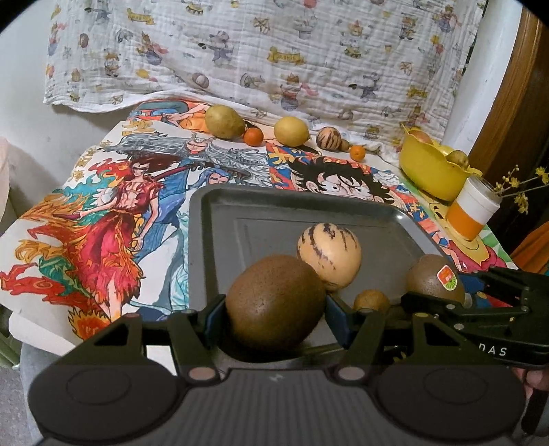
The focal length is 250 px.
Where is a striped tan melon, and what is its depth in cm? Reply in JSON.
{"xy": [329, 256], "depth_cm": 18.6}
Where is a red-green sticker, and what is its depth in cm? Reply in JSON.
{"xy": [447, 278], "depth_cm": 17.3}
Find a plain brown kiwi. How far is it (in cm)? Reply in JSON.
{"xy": [275, 302], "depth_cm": 11.7}
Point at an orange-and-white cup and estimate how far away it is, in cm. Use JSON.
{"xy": [472, 209], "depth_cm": 34.9}
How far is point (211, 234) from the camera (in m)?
0.224
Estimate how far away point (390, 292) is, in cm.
23.1
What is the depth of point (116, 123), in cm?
46.5
